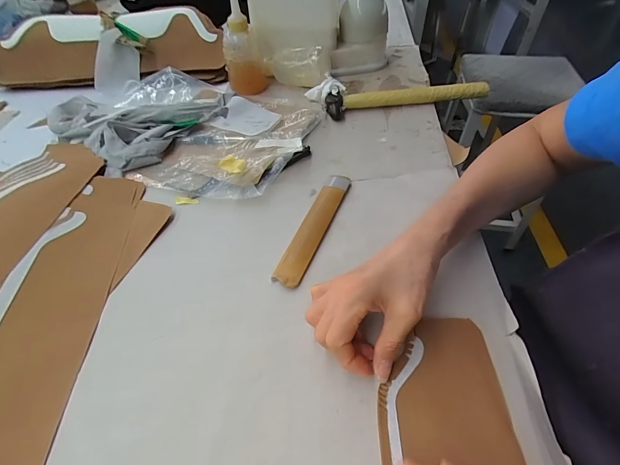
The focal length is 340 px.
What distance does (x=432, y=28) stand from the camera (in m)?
1.805

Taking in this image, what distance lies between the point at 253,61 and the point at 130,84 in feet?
0.733

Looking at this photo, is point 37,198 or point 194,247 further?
point 37,198

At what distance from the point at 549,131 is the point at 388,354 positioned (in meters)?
0.278

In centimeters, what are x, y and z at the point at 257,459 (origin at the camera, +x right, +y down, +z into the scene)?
(-3.9, 16.8, 25.0)

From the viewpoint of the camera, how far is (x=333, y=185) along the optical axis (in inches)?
17.08

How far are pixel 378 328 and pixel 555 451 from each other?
150 mm

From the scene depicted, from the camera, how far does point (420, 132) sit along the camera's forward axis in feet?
1.670

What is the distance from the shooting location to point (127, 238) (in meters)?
0.400

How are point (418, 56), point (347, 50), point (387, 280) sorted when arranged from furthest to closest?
point (418, 56), point (347, 50), point (387, 280)

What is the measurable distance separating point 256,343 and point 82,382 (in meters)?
0.142

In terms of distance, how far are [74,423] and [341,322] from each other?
0.716 ft

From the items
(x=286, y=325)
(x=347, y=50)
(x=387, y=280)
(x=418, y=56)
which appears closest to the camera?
(x=387, y=280)

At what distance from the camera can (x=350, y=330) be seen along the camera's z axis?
0.857 feet

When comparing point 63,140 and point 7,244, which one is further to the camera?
point 63,140

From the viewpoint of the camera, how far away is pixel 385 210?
1.320 ft

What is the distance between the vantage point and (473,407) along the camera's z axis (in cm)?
25.7

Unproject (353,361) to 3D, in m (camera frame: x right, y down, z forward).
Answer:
(0.035, 0.103, 0.270)

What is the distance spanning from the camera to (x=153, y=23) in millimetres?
705

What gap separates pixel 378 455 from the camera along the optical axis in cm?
24.9

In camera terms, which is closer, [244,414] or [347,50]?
[244,414]

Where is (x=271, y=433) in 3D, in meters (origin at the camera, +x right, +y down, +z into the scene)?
(-0.030, 0.155, 0.261)

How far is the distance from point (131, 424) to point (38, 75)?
2.393ft
